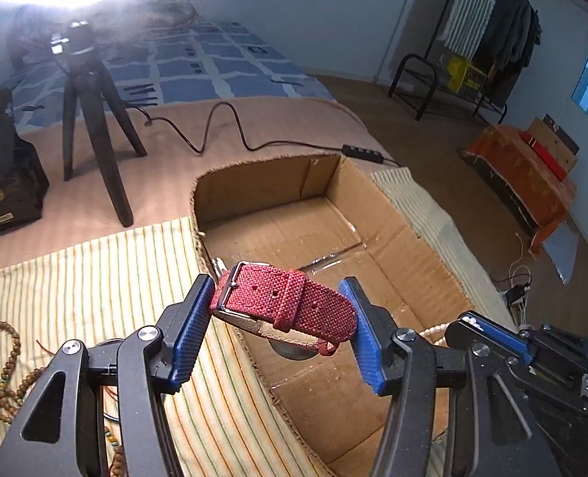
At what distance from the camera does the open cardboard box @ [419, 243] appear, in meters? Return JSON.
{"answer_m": 0.229}

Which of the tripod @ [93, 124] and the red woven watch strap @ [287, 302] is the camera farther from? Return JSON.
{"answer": "tripod"}

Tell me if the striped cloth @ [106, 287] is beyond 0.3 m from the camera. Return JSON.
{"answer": false}

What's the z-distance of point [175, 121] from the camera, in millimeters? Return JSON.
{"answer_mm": 352}

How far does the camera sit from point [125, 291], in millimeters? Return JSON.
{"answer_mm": 192}

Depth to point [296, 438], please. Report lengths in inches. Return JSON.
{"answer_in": 4.5}

